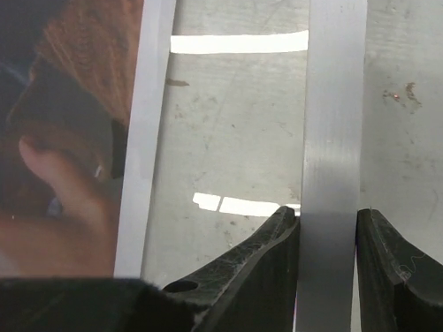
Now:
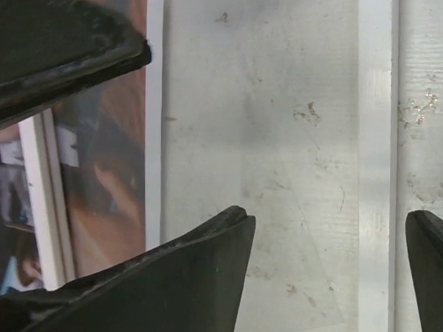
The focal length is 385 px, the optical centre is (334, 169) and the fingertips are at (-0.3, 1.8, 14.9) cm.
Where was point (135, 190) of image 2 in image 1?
[102, 183]
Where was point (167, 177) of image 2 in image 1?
[162, 167]
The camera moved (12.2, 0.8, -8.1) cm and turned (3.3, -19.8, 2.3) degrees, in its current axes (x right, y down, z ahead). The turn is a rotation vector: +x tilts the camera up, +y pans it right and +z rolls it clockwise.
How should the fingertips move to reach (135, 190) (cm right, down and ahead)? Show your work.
Match in image 1: (102, 183)
Lens distortion: small
With the camera's turn undone = (102, 183) rotated by (-3.3, 19.8, -2.3) degrees = (258, 208)
Disparity in x = 258 - 135 = 123 px
Pixels from centre = 258 - 334 = -76 px
Depth = (focal length * move right - pixels from centre * move ahead) / disparity = (385 * 12.2 - (-76) * (-8.1)) / 123 = (4697 - 615.6) / 123 = 4081.4 / 123 = 33.2 cm
Right of the camera = (x - centre x) * depth / focal length = (135 - 334) * 33.2 / 385 = -17.2 cm
Down from the camera = (y - centre y) * depth / focal length = (190 - 169) * 33.2 / 385 = 1.8 cm
From the fingertips = (right, down, depth) - fingertips = (-17.2, 1.8, 33.2) - (-0.3, 1.8, 14.9) = (-16.9, 0.0, 18.3) cm
Would closing now pinch that exact spot? no
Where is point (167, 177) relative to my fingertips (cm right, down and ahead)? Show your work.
Match in image 1: (162, 167)
Lens distortion: small
With the camera's turn undone = (162, 167) rotated by (-3.3, 19.8, -2.3) degrees = (306, 192)
Disparity in x = 306 - 167 = 139 px
Pixels from centre = 306 - 334 = -28 px
Depth = (focal length * move right - pixels from centre * move ahead) / disparity = (385 * 12.2 - (-28) * (-8.1)) / 139 = (4697 - 226.8) / 139 = 4470.2 / 139 = 32.2 cm
Right of the camera = (x - centre x) * depth / focal length = (167 - 334) * 32.2 / 385 = -14.0 cm
Down from the camera = (y - centre y) * depth / focal length = (177 - 169) * 32.2 / 385 = 0.7 cm
From the fingertips = (right, down, depth) - fingertips = (-14.0, 0.7, 32.2) - (-0.3, 1.8, 14.9) = (-13.7, -1.1, 17.3) cm
Would closing now pinch that exact spot? no
